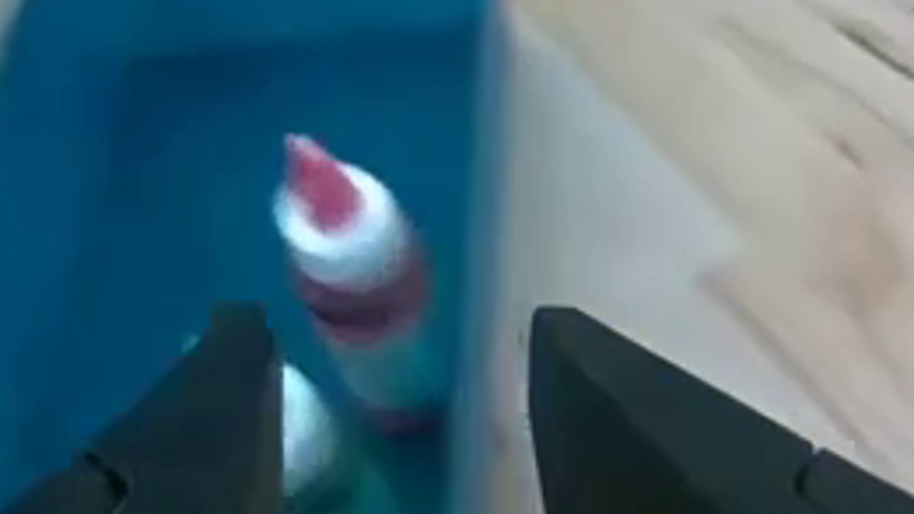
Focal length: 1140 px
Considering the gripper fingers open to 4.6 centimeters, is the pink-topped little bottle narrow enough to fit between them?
Yep

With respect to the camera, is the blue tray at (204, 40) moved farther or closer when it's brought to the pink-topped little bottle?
closer

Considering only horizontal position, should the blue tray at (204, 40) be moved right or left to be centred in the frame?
right

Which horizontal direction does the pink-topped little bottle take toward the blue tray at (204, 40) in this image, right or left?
left

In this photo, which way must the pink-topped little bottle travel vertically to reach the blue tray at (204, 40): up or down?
up

